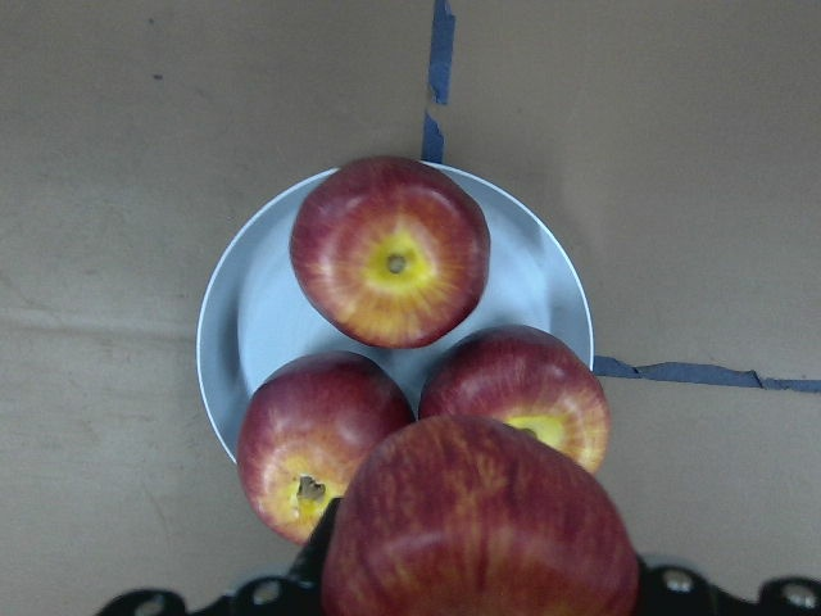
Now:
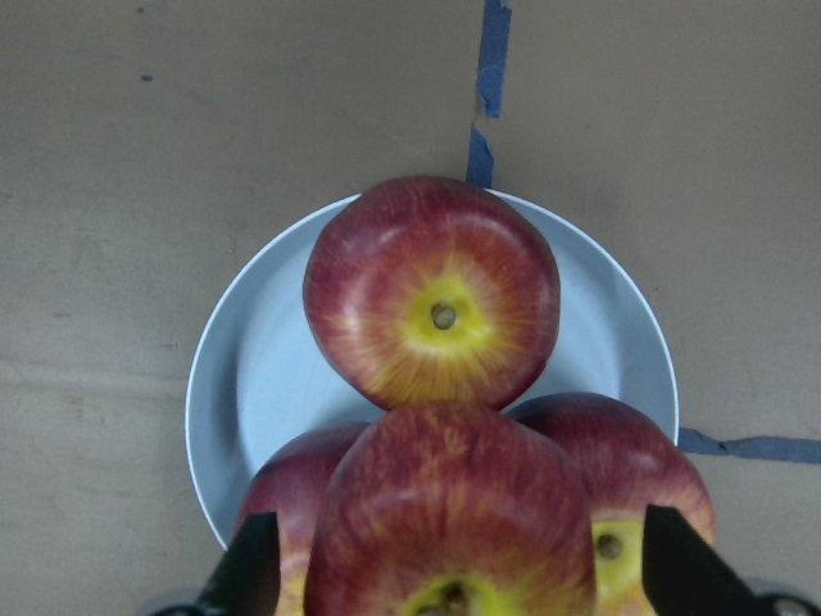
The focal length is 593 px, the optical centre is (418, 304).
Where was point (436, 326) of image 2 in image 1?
[391, 271]
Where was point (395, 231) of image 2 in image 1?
[359, 199]
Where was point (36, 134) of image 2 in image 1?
[67, 122]
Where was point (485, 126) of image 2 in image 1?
[436, 112]
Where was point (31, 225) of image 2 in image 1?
[65, 198]
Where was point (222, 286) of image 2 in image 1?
[224, 247]
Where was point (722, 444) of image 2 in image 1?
[636, 369]
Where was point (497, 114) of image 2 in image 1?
[445, 102]
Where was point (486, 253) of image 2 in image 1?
[428, 215]
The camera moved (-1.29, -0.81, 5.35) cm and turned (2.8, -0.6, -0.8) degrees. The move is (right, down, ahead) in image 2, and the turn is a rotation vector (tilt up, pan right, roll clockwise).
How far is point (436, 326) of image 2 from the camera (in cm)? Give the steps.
In image 1: (391, 271)
Lens distortion: small
With the camera's turn undone = (391, 271) rotated by (-2.8, 0.6, 0.8) degrees = (398, 300)
Shift in x = 398 − 436 = -38 px
Pixels from centre = 398 − 418 = -20 px
Depth = (focal length × move right − pixels from centre × move ahead) ÷ shift = (593 × (-1.29) − (-20) × 5.35) ÷ (-38) = (-764.97 − (-107)) ÷ (-38) = -657.97 ÷ (-38) = 17.3 cm
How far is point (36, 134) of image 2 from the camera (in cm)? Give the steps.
In image 1: (67, 122)
Lens distortion: small
With the camera's turn undone = (67, 122) rotated by (-2.8, 0.6, 0.8) degrees = (82, 150)
Shift in x = 82 − 36 = 46 px
Pixels from centre = 82 − 418 = -336 px
Depth = (focal length × move right − pixels from centre × move ahead) ÷ shift = (593 × (-1.29) − (-336) × 5.35) ÷ 46 = (-764.97 − (-1797.6)) ÷ 46 = 1032.63 ÷ 46 = 22.4 cm
